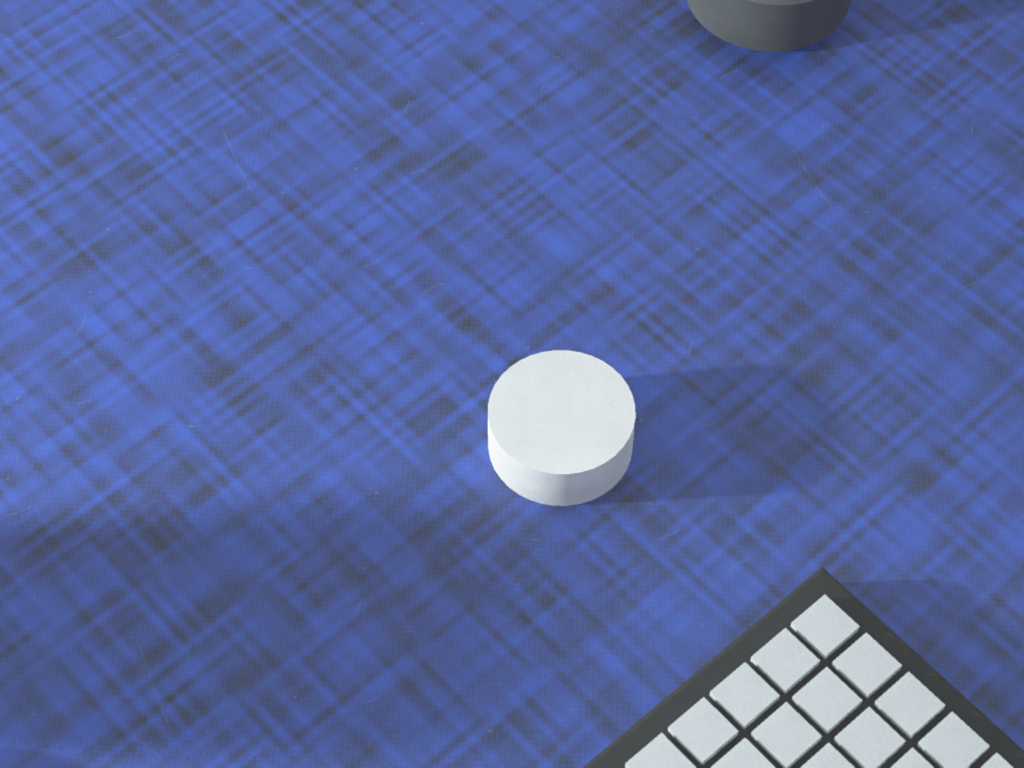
For point [571, 0] versus the cap at pixel [561, 427], closer to the camera is the cap at pixel [561, 427].
In camera coordinates, point [538, 373] has a depth of 28.1in.
For point [749, 758] versus point [749, 273], closer to the camera is point [749, 758].
From the lens, point [807, 708] is about 25.5in away.
From the lens, point [850, 401] is about 28.9in away.
In this image, the depth of point [870, 751] is roughly 25.1in.
